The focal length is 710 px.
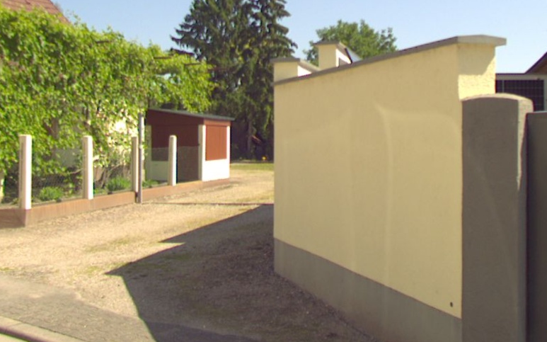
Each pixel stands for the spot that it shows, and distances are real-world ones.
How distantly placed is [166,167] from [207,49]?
4174cm

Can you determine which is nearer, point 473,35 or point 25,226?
point 473,35

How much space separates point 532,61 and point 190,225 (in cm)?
1316

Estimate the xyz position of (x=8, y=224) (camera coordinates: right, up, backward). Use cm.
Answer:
(-437, -85, -1156)

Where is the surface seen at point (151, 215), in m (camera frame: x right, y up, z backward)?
(-2.32, -0.82, -13.45)

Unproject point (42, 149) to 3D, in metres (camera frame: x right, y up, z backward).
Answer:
(-4.81, 0.44, -14.55)

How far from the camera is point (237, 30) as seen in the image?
62457mm

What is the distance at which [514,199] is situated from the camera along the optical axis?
13.5 ft

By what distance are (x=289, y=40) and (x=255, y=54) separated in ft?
14.9

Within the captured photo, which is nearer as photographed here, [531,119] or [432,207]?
[531,119]

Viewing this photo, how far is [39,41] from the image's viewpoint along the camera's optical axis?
15322 mm

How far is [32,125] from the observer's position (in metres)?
14.7

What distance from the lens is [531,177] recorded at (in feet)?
13.5

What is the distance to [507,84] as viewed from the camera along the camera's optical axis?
4.18 metres

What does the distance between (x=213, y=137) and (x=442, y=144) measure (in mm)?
16345

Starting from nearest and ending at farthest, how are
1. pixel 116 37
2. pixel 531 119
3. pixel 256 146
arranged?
pixel 531 119
pixel 116 37
pixel 256 146

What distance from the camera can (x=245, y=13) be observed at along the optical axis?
63.0 metres

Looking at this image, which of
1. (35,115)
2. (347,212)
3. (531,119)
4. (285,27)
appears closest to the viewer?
(531,119)

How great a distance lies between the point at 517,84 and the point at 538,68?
18.2 meters

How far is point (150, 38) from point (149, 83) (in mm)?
1458

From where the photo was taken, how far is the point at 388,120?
524 cm

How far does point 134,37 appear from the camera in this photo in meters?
18.9

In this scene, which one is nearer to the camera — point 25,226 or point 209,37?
point 25,226
